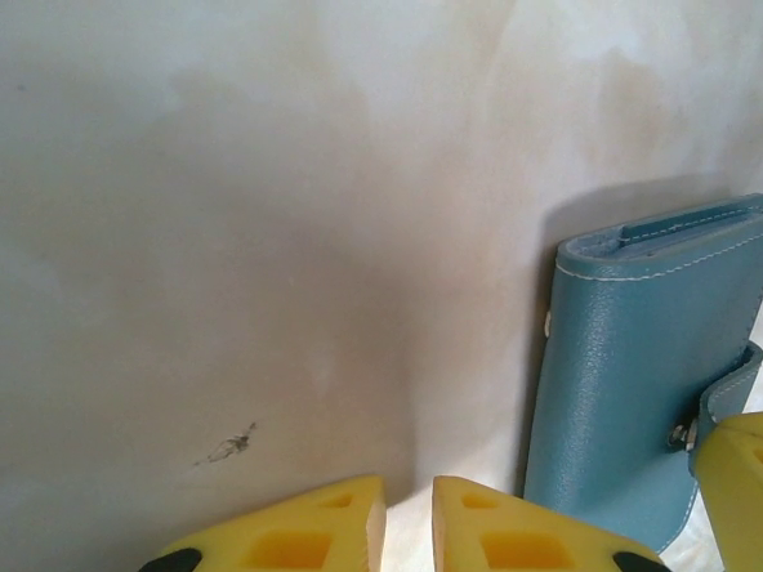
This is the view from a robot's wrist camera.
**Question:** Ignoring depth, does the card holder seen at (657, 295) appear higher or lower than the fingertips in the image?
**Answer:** Higher.

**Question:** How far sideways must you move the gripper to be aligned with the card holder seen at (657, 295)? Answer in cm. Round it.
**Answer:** right 5

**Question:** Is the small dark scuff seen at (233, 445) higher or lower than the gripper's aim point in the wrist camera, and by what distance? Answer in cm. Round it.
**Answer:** up 2

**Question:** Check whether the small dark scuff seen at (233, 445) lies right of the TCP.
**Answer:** No.

